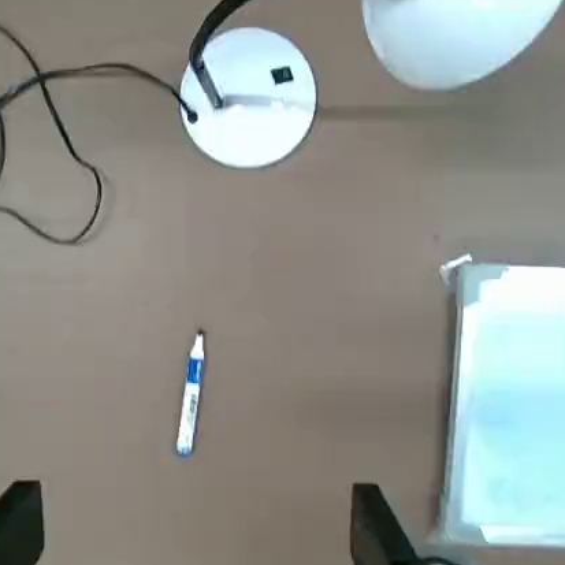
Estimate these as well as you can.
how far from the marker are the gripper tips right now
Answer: 40.6 centimetres
